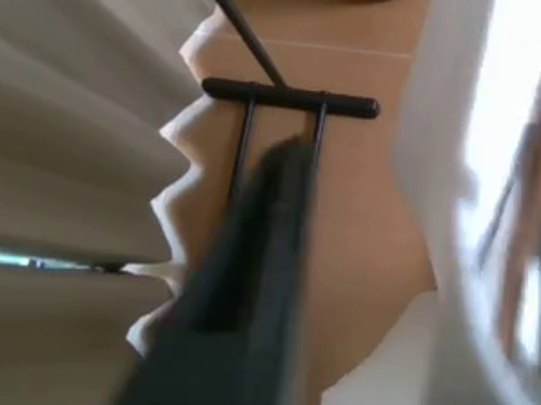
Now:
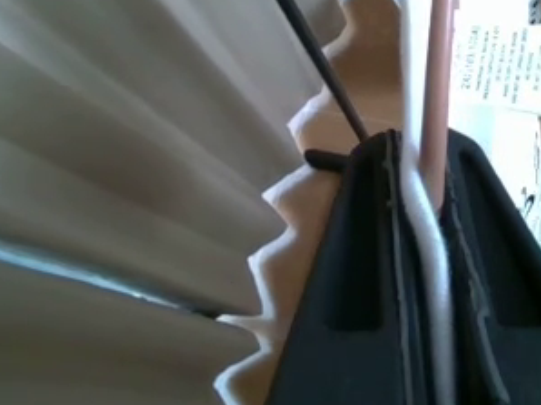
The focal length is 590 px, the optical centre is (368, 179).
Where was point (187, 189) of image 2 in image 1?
[71, 137]
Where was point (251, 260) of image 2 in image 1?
[154, 203]
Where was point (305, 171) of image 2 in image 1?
[204, 102]
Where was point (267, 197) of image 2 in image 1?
[165, 133]
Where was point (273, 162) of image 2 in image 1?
[168, 96]
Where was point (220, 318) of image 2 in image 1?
[125, 269]
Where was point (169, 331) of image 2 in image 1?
[71, 292]
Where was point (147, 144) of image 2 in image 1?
[15, 90]
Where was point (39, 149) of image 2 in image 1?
out of view
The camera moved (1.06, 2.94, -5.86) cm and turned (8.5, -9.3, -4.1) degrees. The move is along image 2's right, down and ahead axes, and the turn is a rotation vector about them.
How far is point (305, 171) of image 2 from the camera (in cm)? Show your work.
Same point in image 1: (204, 102)
Lens distortion: small
Corrected for the turn = (204, 102) rotated by (-8.5, 9.3, 4.1) degrees = (307, 183)
Shift in y = 183 - 171 = 12 px
Pixels from centre = 183 - 179 = 4 px
Depth = (focal length * move down - pixels from centre * move ahead) / shift = (590 * 2.94 - 4 * (-5.86)) / 12 = (1734.6 - (-23.44)) / 12 = 1758.04 / 12 = 146.5 cm
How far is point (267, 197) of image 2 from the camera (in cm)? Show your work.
Same point in image 1: (165, 133)
Lens distortion: small
Corrected for the turn = (165, 133) rotated by (-8.5, 9.3, 4.1) degrees = (268, 210)
Shift in y = 210 - 197 = 13 px
Pixels from centre = 210 - 179 = 31 px
Depth = (focal length * move down - pixels from centre * move ahead) / shift = (590 * 2.94 - 31 * (-5.86)) / 13 = (1734.6 - (-181.66)) / 13 = 1916.26 / 13 = 147.4 cm
